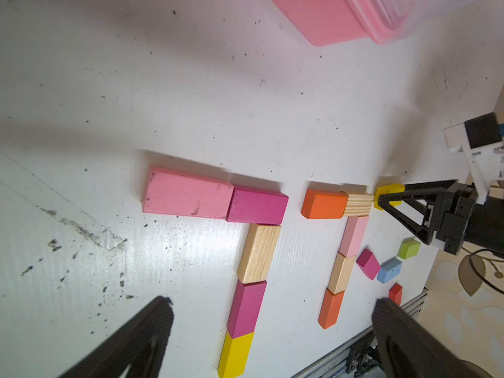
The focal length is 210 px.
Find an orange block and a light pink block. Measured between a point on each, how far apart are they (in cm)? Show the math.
Orange block: pixel (324, 205), depth ≈ 24.4 cm
Light pink block: pixel (355, 229), depth ≈ 29.8 cm
Gap in the image plane ≈ 6.7 cm
Depth gap = 29.8 − 24.4 = 5.4 cm
Total distance = √(gap in the image plane² + depth gap²) = √(6.7² + 5.4²) = 8.6 cm
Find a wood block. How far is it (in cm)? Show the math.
Location: (263, 235)
Edges: (249, 283), (266, 225)
Span in pixels = √((266 − 249)² + (283 − 225)²) = 60 px
Physical span ≈ 5.9 cm
Depth = focal length × physical span / span in pixels = 210 × 5.9 / 60 = 20.6 cm
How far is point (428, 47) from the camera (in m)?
0.294
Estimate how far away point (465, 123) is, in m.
0.266
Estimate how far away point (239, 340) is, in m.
0.231
